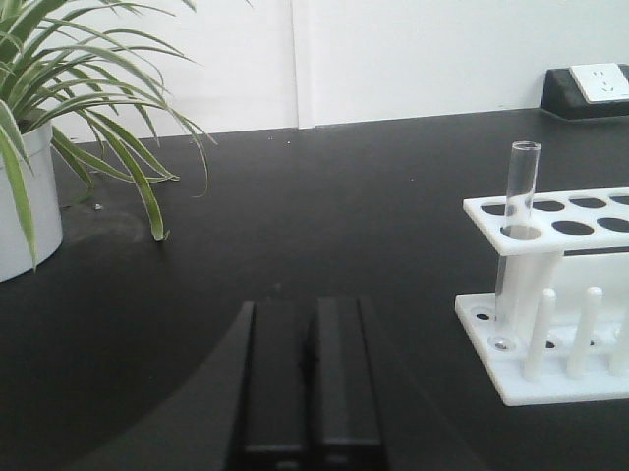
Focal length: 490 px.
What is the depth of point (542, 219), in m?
0.319
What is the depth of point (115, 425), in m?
0.302
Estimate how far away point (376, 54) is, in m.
0.823
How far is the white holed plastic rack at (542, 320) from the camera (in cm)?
32.9
